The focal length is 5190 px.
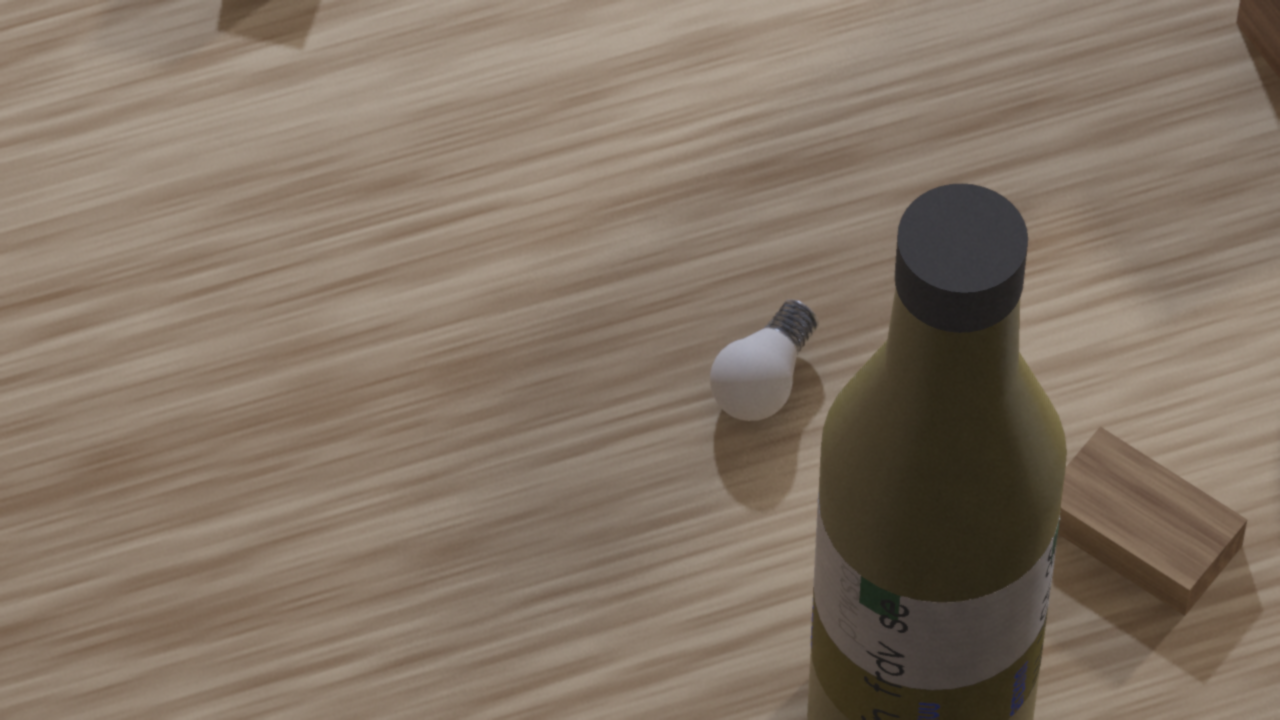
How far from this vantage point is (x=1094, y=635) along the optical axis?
54.89 inches

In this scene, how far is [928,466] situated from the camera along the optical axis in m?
1.232

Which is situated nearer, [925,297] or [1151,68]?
[925,297]

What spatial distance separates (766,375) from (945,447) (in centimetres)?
19.1

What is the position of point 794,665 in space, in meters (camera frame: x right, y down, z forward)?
(0.041, 0.082, 1.390)

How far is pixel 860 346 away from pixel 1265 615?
0.137m

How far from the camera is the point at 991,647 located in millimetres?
1293

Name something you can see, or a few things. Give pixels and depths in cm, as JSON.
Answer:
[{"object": "block", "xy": [1146, 521], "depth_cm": 139.7}, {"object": "bulb", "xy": [762, 364], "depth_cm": 141.4}]

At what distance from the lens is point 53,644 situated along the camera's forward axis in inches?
54.87

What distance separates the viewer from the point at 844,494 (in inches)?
49.36

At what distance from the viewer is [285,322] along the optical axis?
144.8 cm

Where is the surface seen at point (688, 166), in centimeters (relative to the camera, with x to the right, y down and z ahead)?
(1.4, -5.5, 147.6)

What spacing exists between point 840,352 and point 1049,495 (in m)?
0.197

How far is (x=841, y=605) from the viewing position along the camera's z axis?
1.293 metres

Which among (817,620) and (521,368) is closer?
(817,620)

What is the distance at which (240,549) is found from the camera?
1409mm

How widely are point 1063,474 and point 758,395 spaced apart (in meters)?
0.171

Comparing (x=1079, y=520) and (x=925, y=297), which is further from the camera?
(x=1079, y=520)
